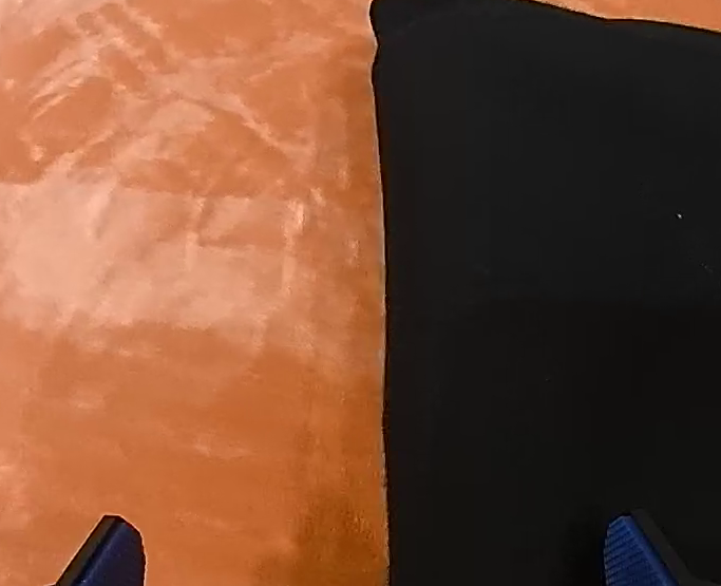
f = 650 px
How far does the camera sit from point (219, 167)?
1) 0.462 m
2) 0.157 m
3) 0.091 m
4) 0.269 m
4)
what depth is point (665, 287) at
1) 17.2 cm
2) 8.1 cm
1)
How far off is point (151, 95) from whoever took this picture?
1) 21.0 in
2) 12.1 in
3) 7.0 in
2)
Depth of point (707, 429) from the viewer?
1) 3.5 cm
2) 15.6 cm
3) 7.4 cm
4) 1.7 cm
2)
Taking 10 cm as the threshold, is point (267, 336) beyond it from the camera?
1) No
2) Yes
2)
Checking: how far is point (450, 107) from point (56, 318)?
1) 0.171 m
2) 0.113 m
1)
